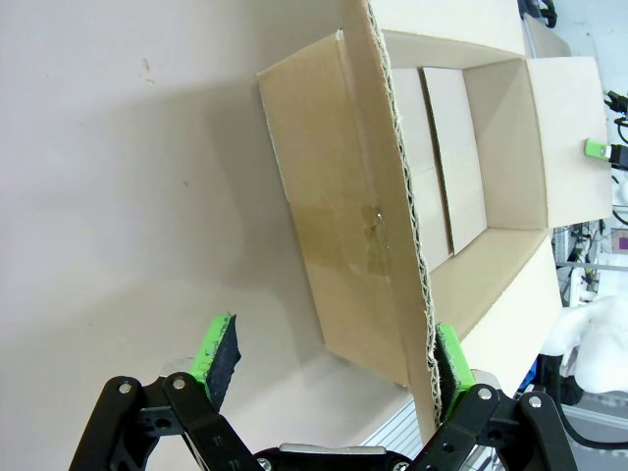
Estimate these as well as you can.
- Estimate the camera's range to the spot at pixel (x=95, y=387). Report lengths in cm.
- 21 cm
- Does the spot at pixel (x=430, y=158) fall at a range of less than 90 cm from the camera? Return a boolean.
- true
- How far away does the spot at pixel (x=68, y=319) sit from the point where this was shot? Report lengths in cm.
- 19 cm
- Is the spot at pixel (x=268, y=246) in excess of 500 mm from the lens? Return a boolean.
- false
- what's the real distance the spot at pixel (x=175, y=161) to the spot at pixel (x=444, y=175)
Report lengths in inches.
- 13 in
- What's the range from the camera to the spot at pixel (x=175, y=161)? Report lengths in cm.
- 24 cm
